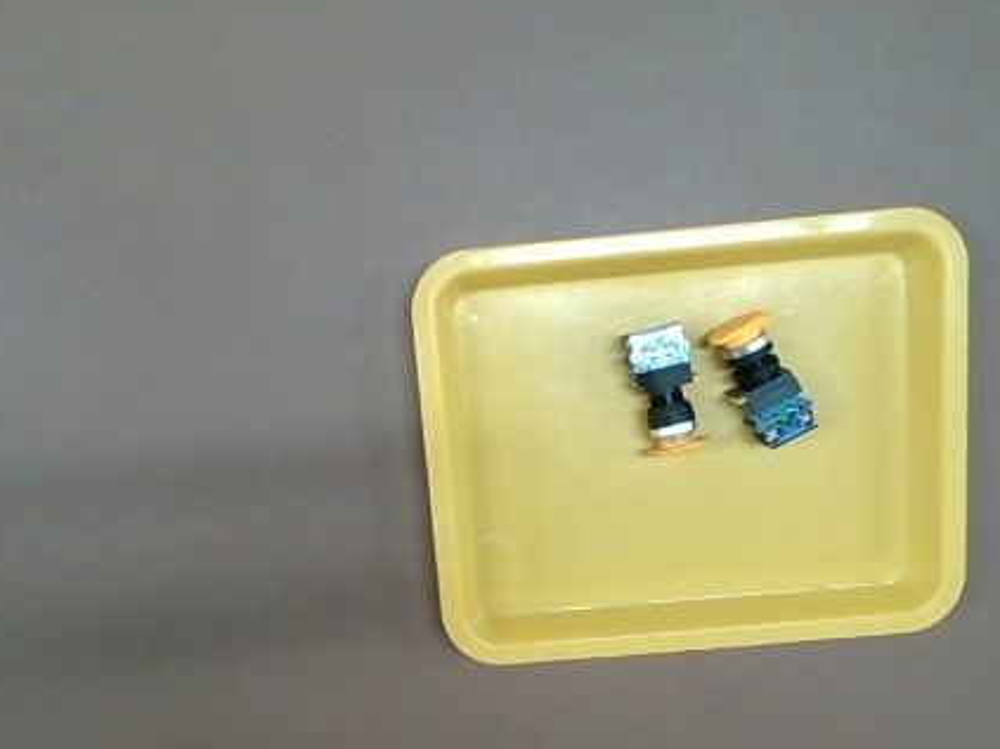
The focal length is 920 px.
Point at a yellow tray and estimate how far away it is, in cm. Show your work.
Pixel: (585, 544)
Edges: (429, 465), (966, 414)
Span in pixels = √((966 − 429)² + (465 − 414)²) = 539 px
Physical span ≈ 33.1 cm
Distance = focal length × physical span ÷ span in pixels = 920 × 33.1 ÷ 539 = 56.5 cm
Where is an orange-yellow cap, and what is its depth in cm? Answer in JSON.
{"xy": [748, 327], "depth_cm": 54.6}
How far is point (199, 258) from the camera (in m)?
0.58
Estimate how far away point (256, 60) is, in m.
0.56
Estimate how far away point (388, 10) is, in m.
0.55
